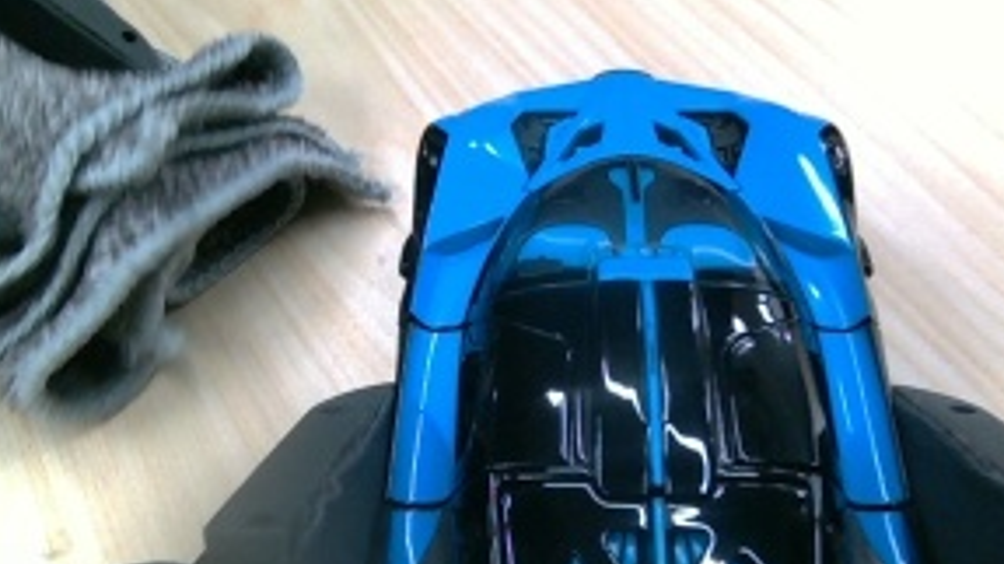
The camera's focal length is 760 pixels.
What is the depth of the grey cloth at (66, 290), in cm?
14.4
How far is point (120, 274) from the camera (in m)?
0.134
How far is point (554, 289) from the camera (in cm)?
8.8
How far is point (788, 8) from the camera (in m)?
0.202
